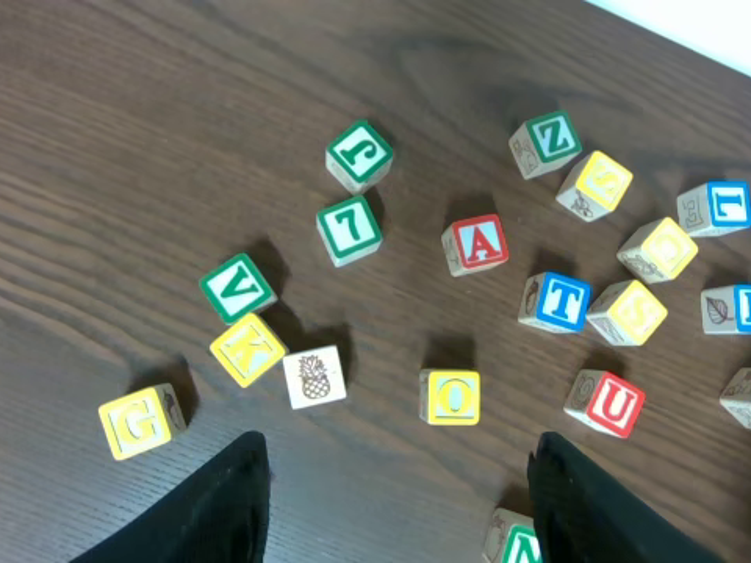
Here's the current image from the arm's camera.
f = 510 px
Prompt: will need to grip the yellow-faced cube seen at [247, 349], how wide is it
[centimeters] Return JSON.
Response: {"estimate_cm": 3.1}

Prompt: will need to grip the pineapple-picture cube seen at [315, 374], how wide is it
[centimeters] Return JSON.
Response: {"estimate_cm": 3.0}

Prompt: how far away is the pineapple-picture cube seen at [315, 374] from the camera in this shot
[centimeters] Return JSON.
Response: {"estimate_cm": 27.9}

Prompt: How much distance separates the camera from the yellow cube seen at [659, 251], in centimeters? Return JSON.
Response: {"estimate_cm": 31.7}

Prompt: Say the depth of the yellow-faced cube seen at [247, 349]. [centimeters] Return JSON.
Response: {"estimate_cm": 27.6}

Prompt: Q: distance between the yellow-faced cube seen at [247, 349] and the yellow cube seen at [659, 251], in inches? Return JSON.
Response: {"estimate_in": 10.0}

